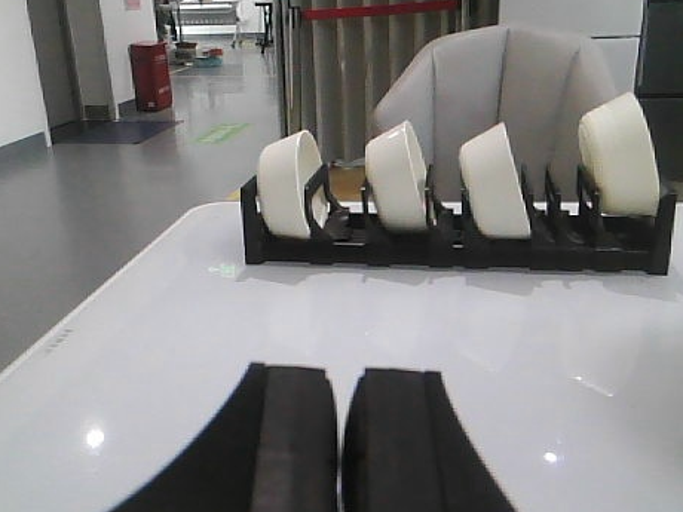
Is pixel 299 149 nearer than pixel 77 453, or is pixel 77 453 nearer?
pixel 77 453

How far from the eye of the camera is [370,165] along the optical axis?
2.349 ft

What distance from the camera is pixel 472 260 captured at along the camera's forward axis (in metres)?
0.704

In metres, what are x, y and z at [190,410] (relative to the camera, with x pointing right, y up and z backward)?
(-0.101, -0.104, -0.491)

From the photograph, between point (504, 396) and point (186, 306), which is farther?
point (186, 306)

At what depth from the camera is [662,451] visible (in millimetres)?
430

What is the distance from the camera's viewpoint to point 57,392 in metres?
0.519

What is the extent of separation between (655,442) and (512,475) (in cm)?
9.4

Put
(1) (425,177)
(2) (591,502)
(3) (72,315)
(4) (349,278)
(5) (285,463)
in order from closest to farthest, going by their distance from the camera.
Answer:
(5) (285,463), (2) (591,502), (3) (72,315), (4) (349,278), (1) (425,177)

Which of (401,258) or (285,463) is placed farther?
(401,258)

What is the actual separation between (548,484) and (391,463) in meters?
0.350

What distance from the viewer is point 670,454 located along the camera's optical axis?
0.426 metres

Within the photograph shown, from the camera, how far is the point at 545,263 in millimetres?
692

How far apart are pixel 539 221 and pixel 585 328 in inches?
7.51

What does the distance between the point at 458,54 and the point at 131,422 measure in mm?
1262

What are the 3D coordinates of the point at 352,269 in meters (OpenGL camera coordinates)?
(0.011, -0.013, -0.722)

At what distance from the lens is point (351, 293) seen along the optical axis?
0.668m

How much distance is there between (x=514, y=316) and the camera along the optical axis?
0.609 m

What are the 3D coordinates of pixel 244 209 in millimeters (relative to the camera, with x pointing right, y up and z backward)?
(-97, 46, -726)

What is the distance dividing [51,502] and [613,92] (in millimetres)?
1267

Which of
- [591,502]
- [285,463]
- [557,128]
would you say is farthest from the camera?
[557,128]

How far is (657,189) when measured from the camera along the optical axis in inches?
25.85

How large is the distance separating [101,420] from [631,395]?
35.2cm
